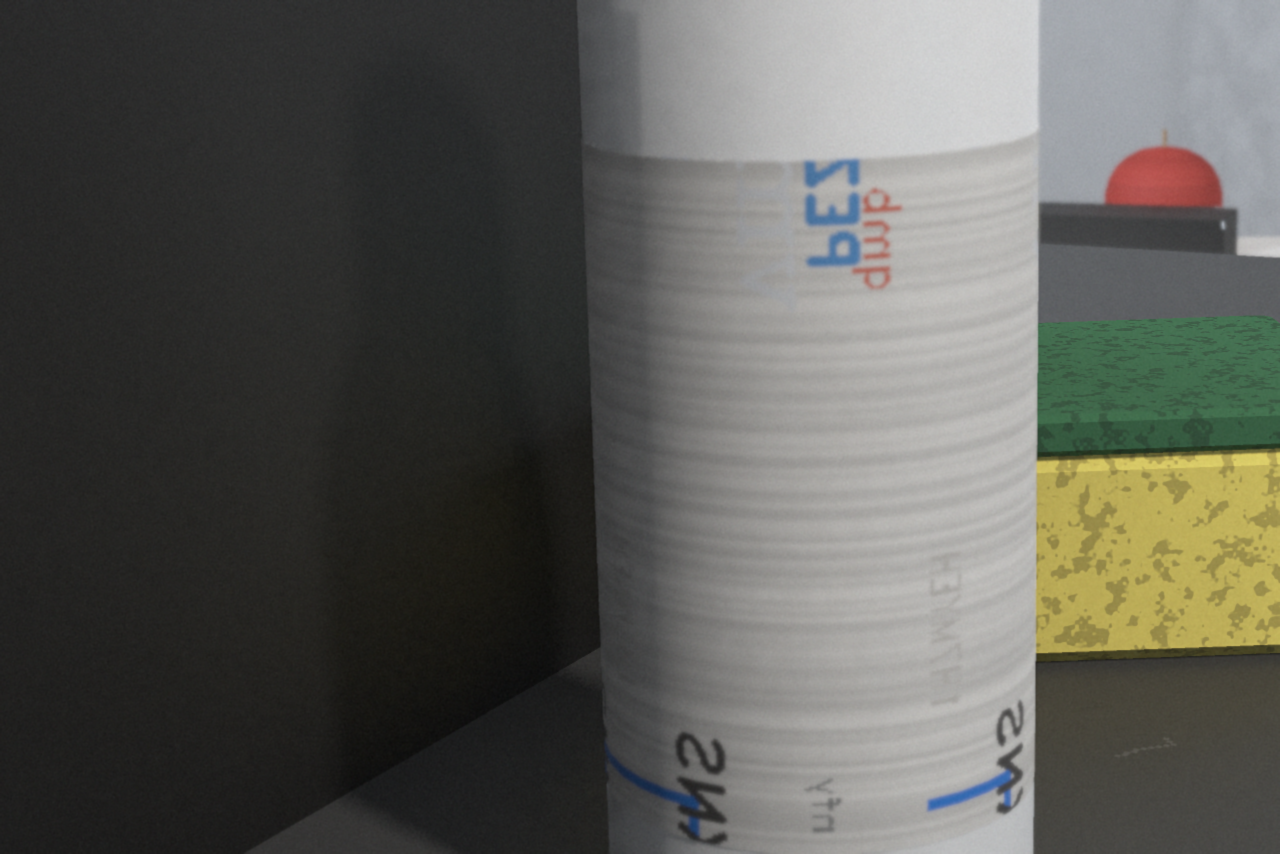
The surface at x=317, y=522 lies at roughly 29.6 cm from the camera.
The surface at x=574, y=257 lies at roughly 34.2 cm from the camera.
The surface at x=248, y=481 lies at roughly 28.4 cm from the camera.
